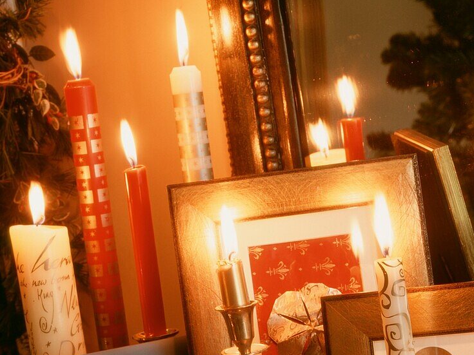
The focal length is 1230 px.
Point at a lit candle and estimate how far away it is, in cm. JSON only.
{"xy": [95, 202], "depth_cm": 103.8}
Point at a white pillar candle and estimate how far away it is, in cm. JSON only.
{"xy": [51, 332], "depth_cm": 101.5}
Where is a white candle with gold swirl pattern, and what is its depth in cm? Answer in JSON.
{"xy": [398, 342], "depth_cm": 86.7}
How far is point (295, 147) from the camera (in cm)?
106.1
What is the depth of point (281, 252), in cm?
97.4
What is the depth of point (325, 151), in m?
1.036
